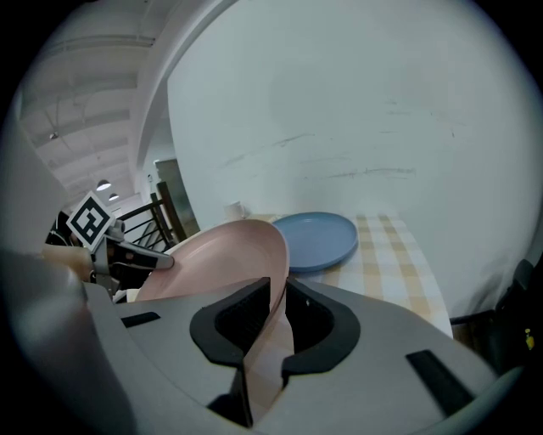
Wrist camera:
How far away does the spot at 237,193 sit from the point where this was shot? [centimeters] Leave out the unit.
66.0

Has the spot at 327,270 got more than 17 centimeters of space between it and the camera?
Yes.

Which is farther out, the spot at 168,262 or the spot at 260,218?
spot at 260,218

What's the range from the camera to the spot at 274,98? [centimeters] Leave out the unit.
37.7

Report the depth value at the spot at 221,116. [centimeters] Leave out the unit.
52.2

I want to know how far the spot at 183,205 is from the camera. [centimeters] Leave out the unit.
394.9

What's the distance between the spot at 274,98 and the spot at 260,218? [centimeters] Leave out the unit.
49.4

